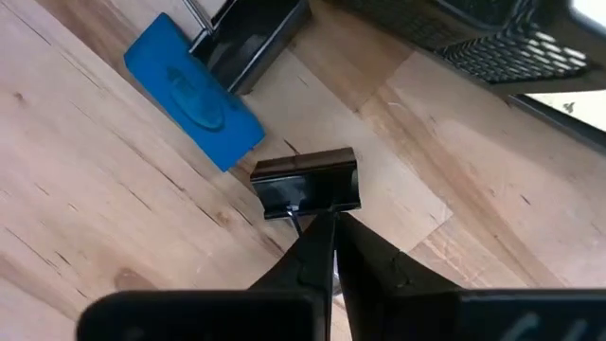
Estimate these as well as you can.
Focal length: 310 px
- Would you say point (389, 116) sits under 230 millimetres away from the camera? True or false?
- true
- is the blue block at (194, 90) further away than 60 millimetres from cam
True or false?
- true
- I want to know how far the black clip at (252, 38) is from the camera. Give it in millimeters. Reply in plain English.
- Its depth is about 85 millimetres.
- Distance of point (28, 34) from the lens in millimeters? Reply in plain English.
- Somewhere near 98 millimetres.
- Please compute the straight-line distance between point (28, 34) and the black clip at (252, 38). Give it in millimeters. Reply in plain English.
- About 76 millimetres apart.
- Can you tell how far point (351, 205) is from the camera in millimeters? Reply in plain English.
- Looks like 103 millimetres.
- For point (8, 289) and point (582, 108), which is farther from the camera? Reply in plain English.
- point (8, 289)
